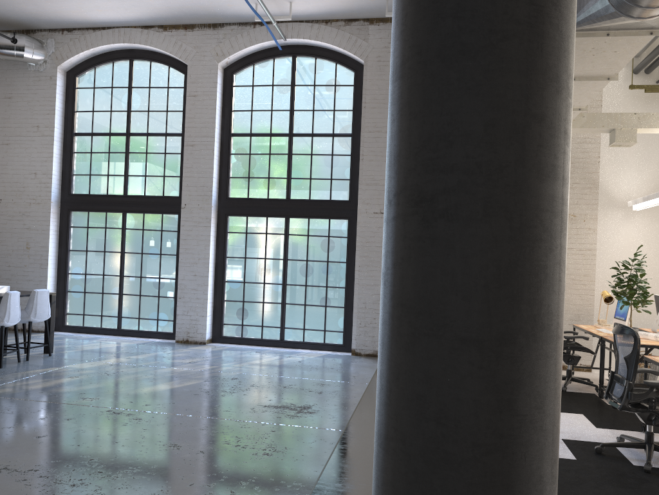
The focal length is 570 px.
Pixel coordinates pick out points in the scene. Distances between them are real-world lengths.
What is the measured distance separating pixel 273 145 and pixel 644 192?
230 inches

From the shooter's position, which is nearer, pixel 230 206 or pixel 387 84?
pixel 387 84

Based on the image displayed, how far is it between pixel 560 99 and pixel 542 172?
0.21 metres

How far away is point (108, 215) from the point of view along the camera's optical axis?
33.8 feet

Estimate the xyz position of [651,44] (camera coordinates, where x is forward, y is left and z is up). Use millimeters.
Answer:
(8431, -4759, 3121)

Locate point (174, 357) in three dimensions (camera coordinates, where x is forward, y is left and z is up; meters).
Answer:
(8.29, 2.25, -1.47)

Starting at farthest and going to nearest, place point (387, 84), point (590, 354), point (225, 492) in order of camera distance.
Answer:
point (387, 84) > point (590, 354) > point (225, 492)

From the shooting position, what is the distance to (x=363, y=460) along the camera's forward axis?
432cm

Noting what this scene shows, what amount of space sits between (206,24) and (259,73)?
1176mm

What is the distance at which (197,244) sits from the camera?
9.65 meters

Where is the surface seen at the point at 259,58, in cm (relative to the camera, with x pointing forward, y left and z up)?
(978, 121, 338)

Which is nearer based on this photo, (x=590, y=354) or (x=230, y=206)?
(x=590, y=354)

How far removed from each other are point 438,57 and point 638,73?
8.42m

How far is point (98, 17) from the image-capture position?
960 cm

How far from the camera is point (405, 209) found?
5.12 ft

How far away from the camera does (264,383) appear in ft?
22.4

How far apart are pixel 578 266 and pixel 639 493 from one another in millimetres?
5160

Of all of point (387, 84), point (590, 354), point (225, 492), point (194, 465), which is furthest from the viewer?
point (387, 84)

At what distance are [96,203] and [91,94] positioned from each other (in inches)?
78.9

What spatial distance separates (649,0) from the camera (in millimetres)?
2763

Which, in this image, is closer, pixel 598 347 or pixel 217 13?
pixel 598 347

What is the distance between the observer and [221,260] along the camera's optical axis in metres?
9.85

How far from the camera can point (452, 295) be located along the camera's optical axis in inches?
57.6
